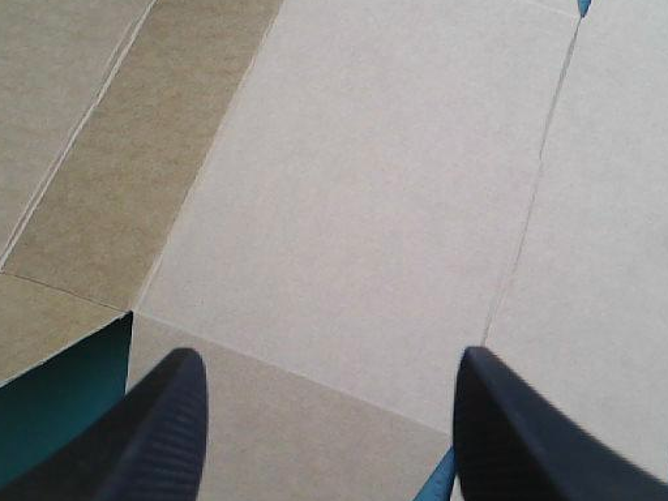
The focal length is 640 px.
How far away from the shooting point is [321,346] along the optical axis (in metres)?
0.352

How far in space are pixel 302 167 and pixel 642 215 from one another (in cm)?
19.7

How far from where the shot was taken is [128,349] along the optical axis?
0.351 m

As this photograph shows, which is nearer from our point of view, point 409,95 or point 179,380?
point 179,380

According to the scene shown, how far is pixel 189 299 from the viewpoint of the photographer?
0.361 m

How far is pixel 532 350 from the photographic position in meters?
0.350

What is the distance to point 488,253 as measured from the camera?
14.48 inches

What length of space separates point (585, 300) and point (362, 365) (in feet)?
0.416

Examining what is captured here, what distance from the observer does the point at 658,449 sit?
13.11 inches

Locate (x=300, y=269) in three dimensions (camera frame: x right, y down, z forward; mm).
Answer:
(-19, 11, 366)

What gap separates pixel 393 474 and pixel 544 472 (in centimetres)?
26.4

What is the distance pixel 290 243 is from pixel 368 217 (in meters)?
0.048

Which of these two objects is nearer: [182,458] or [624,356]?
[182,458]

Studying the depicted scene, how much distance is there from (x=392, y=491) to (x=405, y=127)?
0.208 m

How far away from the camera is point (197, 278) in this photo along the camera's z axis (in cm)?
36.5

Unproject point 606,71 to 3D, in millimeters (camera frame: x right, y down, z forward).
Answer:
(169, -112, 405)

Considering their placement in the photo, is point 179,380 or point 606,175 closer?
point 179,380

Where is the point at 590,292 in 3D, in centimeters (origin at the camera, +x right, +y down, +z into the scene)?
(14.0, 2.3, 35.9)

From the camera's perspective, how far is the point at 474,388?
4.21 inches

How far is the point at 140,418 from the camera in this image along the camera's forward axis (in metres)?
0.092

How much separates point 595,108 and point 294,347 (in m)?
0.233
